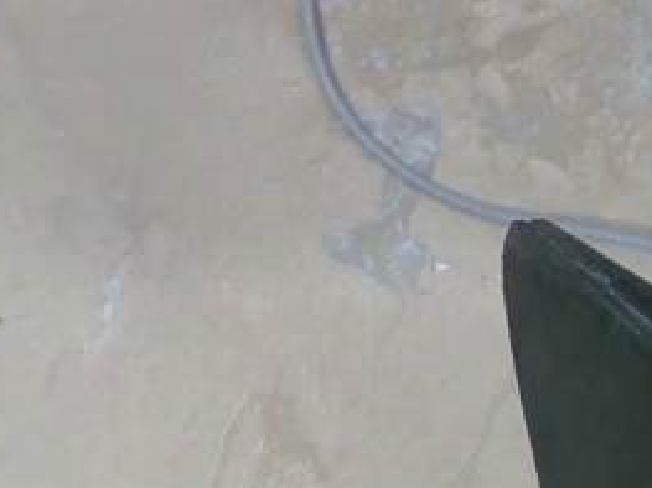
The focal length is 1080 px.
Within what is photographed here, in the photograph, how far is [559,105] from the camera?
1.112 ft

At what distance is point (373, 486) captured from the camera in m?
0.328

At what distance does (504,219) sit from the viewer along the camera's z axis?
0.334m

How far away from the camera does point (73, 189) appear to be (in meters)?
0.333

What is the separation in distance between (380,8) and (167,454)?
15.3 cm

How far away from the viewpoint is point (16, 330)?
0.329m

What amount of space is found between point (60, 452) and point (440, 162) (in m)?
0.145

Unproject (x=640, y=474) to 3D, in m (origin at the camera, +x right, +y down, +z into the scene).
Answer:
(0.029, 0.021, 0.105)

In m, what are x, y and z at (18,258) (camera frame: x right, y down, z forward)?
(-0.096, 0.004, 0.331)

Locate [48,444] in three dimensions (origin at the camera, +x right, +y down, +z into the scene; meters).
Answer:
(-0.084, 0.060, 0.326)

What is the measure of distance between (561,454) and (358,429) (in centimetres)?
20.3

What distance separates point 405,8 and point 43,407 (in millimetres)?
167

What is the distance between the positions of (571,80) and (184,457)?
6.52 inches

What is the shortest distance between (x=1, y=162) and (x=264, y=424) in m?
0.115

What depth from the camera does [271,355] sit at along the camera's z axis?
13.00 inches

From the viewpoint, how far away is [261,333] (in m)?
0.331

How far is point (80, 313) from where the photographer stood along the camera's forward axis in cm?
33.0

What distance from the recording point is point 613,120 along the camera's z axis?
1.112 feet
